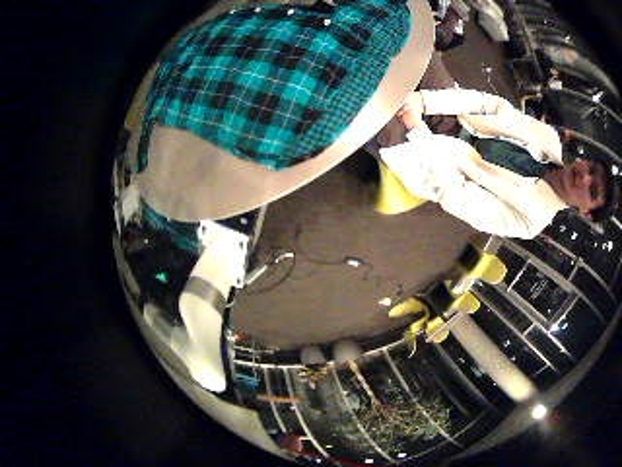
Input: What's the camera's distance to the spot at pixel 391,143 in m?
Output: 0.46 m
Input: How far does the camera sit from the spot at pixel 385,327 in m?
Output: 2.37 m
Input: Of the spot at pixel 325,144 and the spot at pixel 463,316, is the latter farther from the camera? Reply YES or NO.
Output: YES
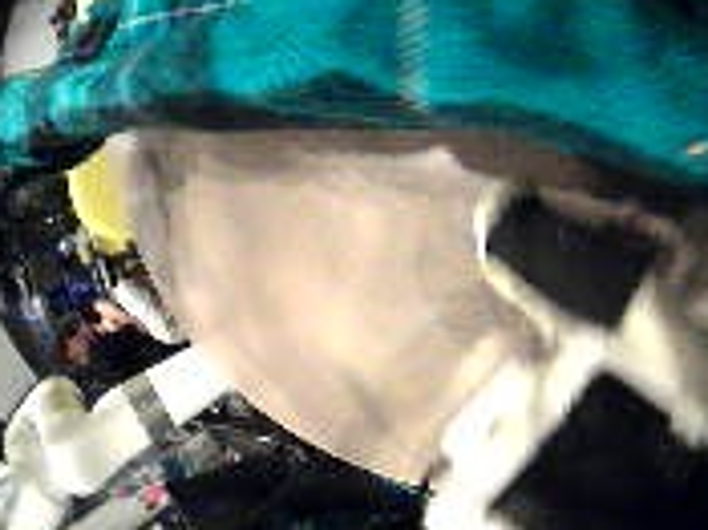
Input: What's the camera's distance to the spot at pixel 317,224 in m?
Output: 0.15 m
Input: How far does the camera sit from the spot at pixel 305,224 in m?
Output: 0.15 m
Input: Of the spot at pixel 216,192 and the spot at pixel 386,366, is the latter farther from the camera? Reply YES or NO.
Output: NO
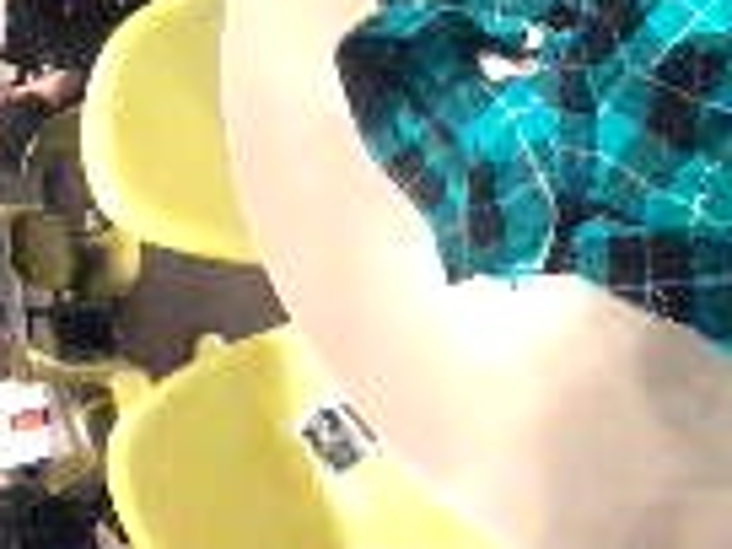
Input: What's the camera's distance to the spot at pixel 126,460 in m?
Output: 0.59 m
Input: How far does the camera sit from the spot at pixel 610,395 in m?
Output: 0.18 m
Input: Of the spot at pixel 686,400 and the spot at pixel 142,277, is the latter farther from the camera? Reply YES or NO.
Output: YES
